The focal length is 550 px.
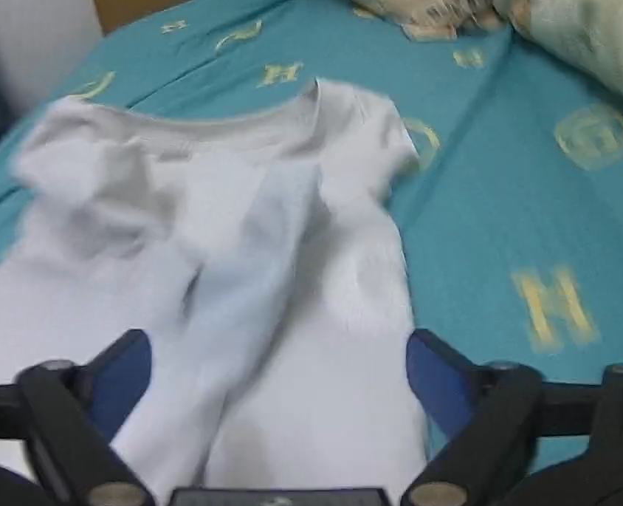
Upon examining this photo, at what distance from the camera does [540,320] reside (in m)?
0.259

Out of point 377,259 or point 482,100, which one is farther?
point 482,100

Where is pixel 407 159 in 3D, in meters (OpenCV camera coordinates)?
(0.065, -0.062, 0.360)

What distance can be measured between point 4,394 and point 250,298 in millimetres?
169

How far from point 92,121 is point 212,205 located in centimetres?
9.1

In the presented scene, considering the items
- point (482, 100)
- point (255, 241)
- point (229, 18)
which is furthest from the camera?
point (229, 18)

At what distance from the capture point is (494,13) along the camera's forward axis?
598 millimetres

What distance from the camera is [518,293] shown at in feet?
0.899

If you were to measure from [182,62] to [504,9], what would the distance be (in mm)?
381

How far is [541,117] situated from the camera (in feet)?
1.457

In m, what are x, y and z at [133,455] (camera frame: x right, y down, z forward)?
(-0.074, 0.087, 0.213)

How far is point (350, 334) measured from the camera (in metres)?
0.246

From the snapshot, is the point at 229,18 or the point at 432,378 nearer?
the point at 432,378

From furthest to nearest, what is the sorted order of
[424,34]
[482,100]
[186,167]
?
[424,34], [482,100], [186,167]

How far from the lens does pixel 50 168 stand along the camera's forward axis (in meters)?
0.285

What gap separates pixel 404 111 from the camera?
0.438 meters

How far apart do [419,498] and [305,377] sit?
0.174 metres

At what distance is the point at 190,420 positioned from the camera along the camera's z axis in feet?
0.730

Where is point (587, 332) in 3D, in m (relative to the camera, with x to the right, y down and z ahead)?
(0.139, 0.042, 0.250)

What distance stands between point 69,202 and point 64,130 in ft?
0.163

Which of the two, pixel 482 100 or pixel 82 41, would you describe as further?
pixel 82 41

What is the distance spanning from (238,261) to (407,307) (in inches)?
3.26

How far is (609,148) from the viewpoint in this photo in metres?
0.394
